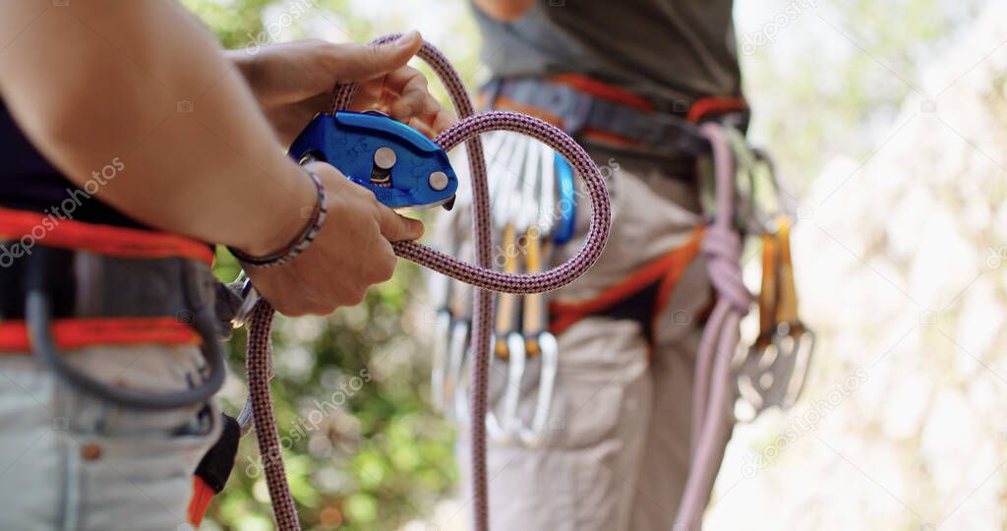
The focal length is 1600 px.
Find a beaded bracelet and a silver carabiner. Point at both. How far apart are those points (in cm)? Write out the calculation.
Beaded bracelet: at (296, 241), depth ≈ 101.1 cm
Silver carabiner: at (544, 391), depth ≈ 157.0 cm
Offset in the image plane ≈ 21.9 cm
Depth offset = 157.0 − 101.1 = 55.9 cm
Straight-line distance = √(offset in the image plane² + depth offset²) = √(21.9² + 55.9²) = 60.0 cm
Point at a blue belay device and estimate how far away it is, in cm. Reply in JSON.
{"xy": [381, 159], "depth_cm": 109.5}
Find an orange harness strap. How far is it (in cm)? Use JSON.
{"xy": [631, 287], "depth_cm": 160.9}
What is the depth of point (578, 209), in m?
1.59
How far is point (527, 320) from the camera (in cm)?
158.6
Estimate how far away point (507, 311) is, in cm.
158.9
